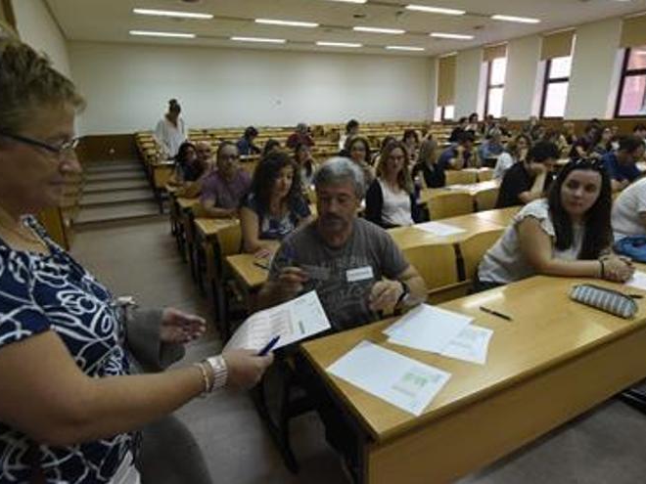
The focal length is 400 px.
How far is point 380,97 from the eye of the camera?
15.4 m

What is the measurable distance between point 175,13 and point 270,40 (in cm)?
394

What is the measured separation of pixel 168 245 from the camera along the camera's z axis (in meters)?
5.29

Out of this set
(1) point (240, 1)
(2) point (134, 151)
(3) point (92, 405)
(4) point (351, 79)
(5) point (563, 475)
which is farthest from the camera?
(4) point (351, 79)

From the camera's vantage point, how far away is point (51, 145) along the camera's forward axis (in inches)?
27.5

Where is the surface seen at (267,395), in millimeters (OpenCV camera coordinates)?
(-327, 901, 2337)

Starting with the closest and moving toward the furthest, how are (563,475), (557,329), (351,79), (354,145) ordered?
(557,329), (563,475), (354,145), (351,79)

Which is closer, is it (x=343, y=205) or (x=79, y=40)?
(x=343, y=205)

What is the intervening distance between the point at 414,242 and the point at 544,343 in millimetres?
1316

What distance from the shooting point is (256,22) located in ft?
29.9

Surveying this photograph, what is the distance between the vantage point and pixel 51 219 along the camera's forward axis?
13.5 ft

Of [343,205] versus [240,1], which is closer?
[343,205]

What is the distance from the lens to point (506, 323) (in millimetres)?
1542

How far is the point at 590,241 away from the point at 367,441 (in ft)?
5.53

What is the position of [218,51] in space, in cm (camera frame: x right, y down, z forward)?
(-328, -597, 1242)

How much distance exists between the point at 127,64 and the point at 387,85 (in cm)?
903

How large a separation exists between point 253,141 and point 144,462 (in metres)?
7.74

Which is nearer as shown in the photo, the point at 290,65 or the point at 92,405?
the point at 92,405

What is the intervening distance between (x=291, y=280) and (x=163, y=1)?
7.69m

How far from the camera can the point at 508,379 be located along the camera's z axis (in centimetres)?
122

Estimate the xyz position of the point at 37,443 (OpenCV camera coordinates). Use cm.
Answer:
(-49, 34, 66)

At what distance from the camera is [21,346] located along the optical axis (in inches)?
21.8

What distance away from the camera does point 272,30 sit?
396 inches
